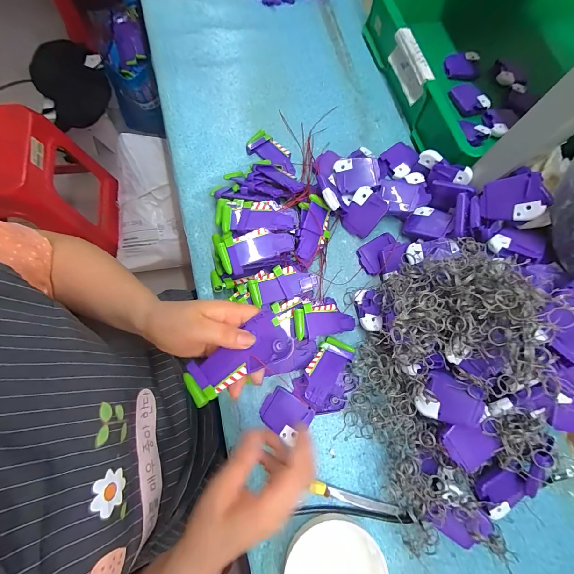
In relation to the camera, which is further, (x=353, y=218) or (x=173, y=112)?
(x=173, y=112)

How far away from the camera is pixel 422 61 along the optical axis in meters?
0.40

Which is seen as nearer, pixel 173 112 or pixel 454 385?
pixel 454 385

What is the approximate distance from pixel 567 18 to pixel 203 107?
0.71 metres

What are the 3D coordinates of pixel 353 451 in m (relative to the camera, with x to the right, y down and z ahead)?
(0.082, 0.204, 0.350)

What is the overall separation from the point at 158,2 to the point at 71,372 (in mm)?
678

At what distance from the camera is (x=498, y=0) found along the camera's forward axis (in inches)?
19.93

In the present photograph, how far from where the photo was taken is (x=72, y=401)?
23.4 cm

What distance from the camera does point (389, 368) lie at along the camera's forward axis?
0.34m

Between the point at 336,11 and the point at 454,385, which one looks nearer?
the point at 454,385

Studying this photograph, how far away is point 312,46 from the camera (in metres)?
0.50

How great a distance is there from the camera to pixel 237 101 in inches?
18.59

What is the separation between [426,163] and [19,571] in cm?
56.4

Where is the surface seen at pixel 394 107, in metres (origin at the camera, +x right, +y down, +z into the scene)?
(0.182, -0.305, 0.481)

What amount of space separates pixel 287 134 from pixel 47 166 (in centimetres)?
78.0

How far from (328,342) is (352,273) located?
0.11 m

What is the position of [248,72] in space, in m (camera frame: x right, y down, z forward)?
(-0.067, -0.372, 0.491)

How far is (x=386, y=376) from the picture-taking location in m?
0.34

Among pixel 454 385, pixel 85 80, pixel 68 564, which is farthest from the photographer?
pixel 85 80

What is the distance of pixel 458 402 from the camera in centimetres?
30.7

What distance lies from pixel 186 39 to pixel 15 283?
511 millimetres

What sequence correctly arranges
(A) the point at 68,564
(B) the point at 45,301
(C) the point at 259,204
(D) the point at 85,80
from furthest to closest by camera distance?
(D) the point at 85,80 → (C) the point at 259,204 → (B) the point at 45,301 → (A) the point at 68,564

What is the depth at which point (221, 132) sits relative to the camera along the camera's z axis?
0.46m
